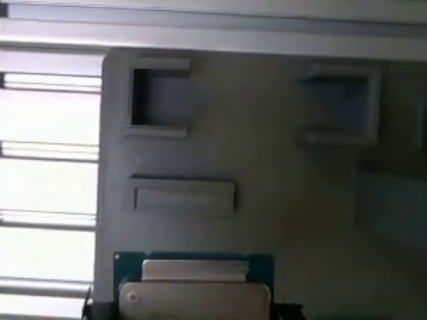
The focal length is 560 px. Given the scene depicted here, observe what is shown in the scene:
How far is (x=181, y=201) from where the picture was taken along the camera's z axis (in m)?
0.300

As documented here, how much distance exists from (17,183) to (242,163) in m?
0.129

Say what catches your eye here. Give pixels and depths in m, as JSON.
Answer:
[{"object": "grey fixture plate", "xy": [261, 163], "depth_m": 0.316}]

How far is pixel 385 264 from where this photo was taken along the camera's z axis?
32.6 centimetres

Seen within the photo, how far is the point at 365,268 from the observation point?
0.325 m

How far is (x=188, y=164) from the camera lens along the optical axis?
31.1cm

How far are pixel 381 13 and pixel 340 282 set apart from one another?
0.154 metres

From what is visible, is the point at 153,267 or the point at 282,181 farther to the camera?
the point at 282,181

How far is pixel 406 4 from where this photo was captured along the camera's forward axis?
325 millimetres

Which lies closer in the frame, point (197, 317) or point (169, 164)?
point (197, 317)

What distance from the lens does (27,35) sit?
1.002 ft

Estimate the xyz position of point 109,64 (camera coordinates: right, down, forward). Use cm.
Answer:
(-5.9, -5.4, 30.6)

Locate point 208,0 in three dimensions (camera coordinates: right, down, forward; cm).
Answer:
(-0.3, -9.0, 31.4)

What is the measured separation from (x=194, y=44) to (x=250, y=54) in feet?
0.105

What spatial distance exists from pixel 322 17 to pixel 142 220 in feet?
0.502

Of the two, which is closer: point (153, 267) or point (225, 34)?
point (153, 267)

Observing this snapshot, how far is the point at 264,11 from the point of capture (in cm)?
31.8

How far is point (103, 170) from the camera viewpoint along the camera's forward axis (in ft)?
1.007
